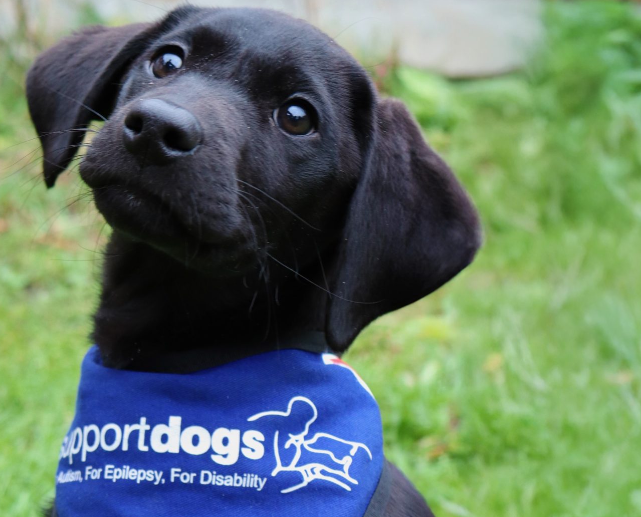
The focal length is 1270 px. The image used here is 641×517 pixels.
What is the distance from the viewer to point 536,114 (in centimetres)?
599

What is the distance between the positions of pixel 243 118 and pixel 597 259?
3135 mm

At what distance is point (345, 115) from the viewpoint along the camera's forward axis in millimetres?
2081

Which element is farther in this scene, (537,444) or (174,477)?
(537,444)

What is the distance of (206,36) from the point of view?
2.07m

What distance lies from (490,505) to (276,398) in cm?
149

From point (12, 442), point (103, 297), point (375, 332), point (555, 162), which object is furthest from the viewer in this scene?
point (555, 162)

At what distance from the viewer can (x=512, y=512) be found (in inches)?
125

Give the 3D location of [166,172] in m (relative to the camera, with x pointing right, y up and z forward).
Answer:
(-0.22, 0.12, 1.82)

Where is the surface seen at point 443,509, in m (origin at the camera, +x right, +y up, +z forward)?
(0.31, -0.63, 3.19)

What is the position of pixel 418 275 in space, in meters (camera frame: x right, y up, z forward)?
(0.15, -0.03, 1.98)

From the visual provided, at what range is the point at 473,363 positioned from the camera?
4.00 meters

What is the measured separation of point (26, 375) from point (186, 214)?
209 centimetres

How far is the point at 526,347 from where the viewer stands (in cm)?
409

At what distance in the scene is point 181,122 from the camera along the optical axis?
1.79 meters

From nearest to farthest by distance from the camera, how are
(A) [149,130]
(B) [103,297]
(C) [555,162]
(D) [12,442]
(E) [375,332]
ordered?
(A) [149,130], (B) [103,297], (D) [12,442], (E) [375,332], (C) [555,162]

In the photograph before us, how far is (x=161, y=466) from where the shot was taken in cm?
183

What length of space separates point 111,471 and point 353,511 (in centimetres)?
37

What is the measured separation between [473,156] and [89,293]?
193cm

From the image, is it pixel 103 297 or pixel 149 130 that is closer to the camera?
pixel 149 130

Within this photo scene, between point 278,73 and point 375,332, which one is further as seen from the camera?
point 375,332

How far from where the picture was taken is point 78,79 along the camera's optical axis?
2207 millimetres

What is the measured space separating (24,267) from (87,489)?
283cm
